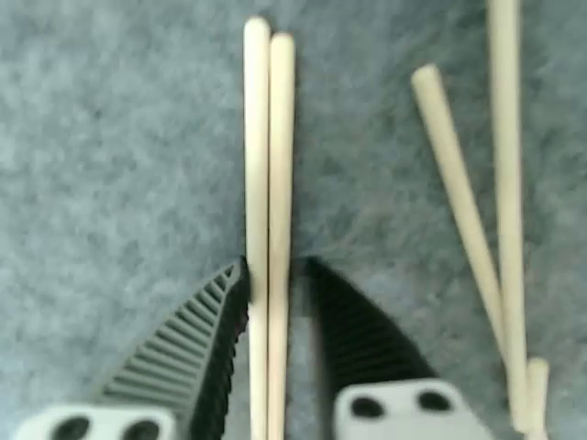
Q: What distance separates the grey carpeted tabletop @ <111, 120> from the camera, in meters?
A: 0.101 meters
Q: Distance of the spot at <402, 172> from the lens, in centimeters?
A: 10.9 centimeters
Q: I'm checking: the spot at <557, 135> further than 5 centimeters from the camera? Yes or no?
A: yes
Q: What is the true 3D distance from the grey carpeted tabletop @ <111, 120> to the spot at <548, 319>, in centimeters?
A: 13.9 centimeters
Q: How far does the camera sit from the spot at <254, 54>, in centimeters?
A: 9.5 centimeters
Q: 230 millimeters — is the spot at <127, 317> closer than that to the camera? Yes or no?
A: yes
